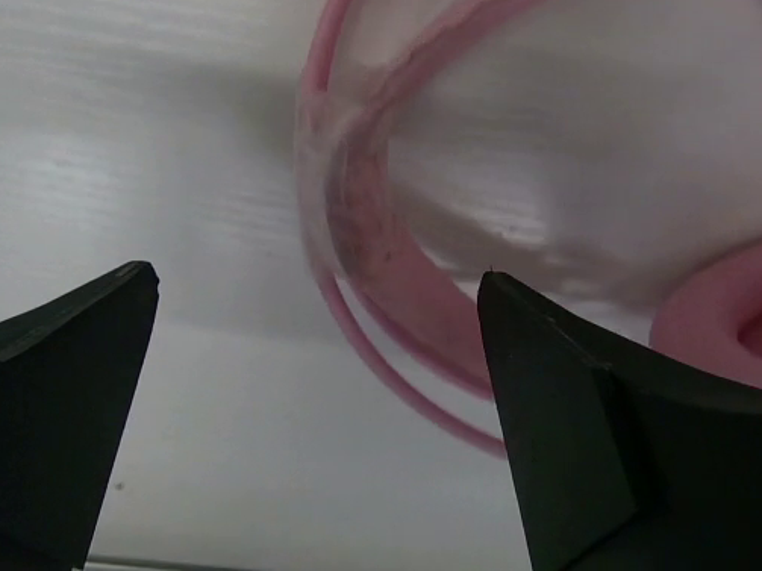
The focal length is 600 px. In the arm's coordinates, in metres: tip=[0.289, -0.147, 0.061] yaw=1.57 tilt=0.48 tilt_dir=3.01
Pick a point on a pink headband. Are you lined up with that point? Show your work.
Pink headband: pixel (359, 241)
Spot straight below the gripper: (309, 203)
Offset right in the picture ≈ 0.016 m
Offset up in the picture ≈ -0.013 m
Picture right, in the arm's axes = (cos(yaw), sin(yaw)) = (cos(1.57), sin(1.57)) = (0.001, 1.000)
Picture up, in the arm's axes = (-sin(yaw), cos(yaw)) = (-1.000, 0.001)
Move = offset right × picture right + offset up × picture up = 0.016 × (0.001, 1.000) + (-0.013) × (-1.000, 0.001) = (0.013, 0.016) m
Goal = tip + move = (0.289, -0.147) + (0.013, 0.016) = (0.302, -0.131) m
Distance to move = √(0.013² + 0.016²) = 0.021 m
Lined up (within 0.02 m)? 0.021 ≥ 0.02, so no
